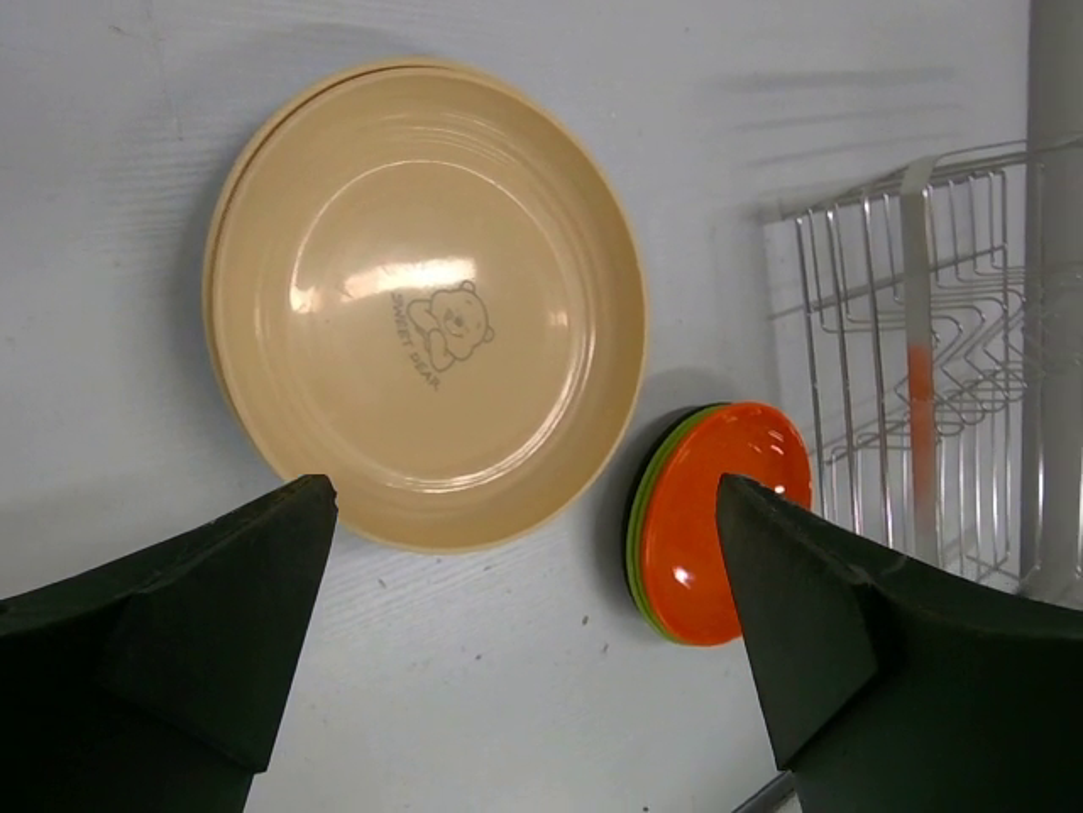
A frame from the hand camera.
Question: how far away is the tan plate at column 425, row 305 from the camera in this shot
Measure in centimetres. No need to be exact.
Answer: 30cm.

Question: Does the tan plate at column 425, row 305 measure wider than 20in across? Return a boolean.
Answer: False

